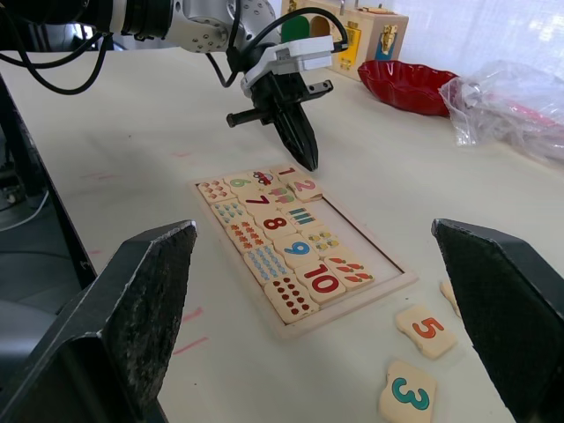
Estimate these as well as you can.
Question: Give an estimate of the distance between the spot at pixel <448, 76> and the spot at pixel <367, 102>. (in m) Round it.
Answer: ~0.21 meters

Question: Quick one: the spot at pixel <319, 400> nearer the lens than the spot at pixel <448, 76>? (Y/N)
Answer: Y

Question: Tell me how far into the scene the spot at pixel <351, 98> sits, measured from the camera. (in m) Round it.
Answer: ~0.64 meters

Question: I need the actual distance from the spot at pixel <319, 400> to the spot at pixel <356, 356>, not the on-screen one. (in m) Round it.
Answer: ~0.04 meters

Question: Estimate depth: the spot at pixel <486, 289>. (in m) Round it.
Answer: ~0.08 meters

